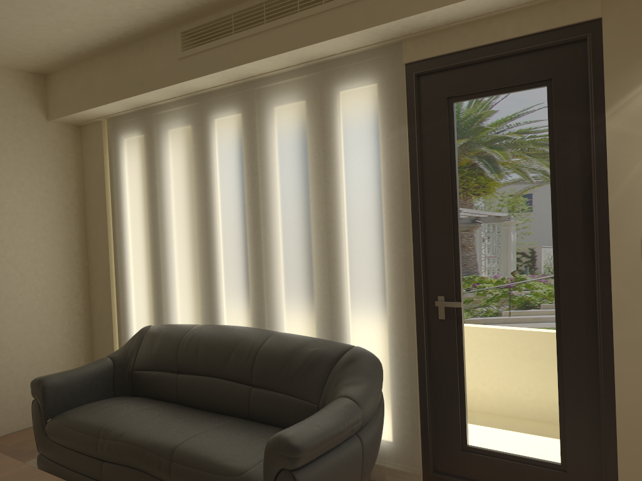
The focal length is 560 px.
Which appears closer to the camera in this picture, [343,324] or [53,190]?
[343,324]

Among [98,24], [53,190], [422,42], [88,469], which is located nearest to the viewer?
[422,42]

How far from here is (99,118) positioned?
4806 millimetres

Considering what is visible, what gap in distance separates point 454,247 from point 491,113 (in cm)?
74

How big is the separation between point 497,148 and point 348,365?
4.65 ft

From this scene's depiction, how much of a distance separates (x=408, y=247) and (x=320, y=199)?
0.68 m

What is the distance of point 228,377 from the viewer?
11.4ft

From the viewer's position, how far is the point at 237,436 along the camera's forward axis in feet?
9.69

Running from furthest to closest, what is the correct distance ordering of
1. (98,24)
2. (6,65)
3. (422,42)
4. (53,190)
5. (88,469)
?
(53,190) → (6,65) → (98,24) → (88,469) → (422,42)

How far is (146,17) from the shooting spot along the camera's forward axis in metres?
3.67

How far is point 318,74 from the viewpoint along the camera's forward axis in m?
3.49

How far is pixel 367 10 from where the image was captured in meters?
2.94

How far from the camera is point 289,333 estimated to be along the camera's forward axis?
3464mm

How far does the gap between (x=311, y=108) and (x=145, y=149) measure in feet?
5.59

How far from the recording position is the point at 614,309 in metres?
2.58

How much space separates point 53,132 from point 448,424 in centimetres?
407

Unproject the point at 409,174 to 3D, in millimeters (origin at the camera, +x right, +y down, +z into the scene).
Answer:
(505, -377, 3168)

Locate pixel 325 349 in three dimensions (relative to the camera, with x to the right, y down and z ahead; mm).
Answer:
(23, 629, 3197)

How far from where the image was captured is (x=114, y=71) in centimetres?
426

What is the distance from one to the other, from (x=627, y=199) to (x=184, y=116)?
307 cm

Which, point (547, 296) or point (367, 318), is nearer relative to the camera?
point (547, 296)

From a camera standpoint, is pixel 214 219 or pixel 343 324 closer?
pixel 343 324

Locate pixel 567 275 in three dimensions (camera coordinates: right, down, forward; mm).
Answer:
(1206, 170, 2719)
